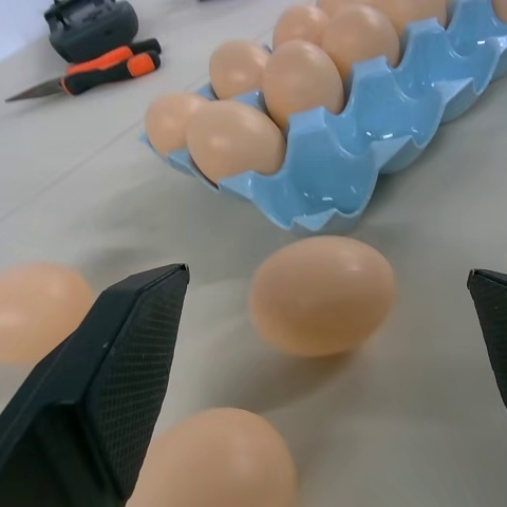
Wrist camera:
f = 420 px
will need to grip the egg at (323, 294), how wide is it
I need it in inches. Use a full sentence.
Width-wise, the egg at (323, 294) comes in at 1.8 inches.

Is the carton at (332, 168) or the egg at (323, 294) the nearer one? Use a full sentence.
Of the carton at (332, 168) and the egg at (323, 294), the lower depth value goes to the egg.

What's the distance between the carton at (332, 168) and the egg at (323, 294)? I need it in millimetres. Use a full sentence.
A string stretched from the carton at (332, 168) to the egg at (323, 294) would measure 77 millimetres.

